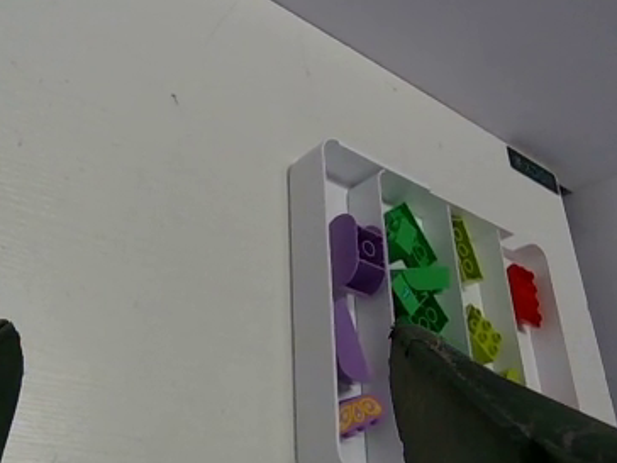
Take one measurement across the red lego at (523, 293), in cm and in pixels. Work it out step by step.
Actual size ≈ 6.0 cm
Edge pixels: (519, 267), (529, 324)
Size in pixels = √((529 - 519)² + (324 - 267)²) = 58 px
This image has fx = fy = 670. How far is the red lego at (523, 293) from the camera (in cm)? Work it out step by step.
Depth = focal length · actual size / size in pixels = 670 · 6.0 / 58 = 69.3 cm
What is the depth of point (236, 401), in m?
0.448
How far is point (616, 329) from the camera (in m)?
0.830
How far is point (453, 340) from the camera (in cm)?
57.9
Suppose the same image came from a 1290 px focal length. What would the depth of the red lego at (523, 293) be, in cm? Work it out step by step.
Depth = focal length · actual size / size in pixels = 1290 · 6.0 / 58 = 133.4 cm
